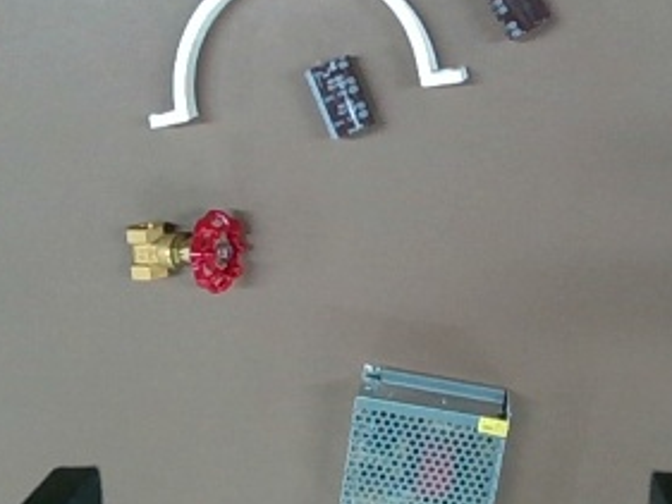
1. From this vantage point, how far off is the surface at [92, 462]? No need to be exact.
68 centimetres
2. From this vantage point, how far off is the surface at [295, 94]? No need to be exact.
59 centimetres
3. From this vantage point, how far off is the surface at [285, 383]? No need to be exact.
64 centimetres
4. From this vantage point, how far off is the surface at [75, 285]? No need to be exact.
65 centimetres
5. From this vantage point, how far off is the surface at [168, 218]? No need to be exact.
63 centimetres
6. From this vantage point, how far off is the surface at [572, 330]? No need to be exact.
60 centimetres
